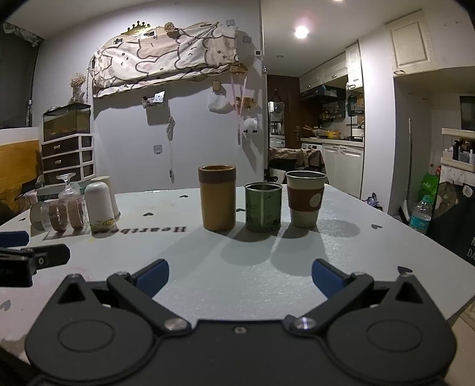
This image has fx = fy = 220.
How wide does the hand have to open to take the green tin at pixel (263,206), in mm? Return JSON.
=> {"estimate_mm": 69}
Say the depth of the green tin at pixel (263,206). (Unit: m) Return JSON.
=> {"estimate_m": 0.402}
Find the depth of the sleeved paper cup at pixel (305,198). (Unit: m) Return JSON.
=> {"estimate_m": 0.406}
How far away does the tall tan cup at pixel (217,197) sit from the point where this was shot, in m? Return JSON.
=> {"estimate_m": 0.410}
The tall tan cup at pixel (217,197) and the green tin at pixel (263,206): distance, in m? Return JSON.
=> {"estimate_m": 0.086}
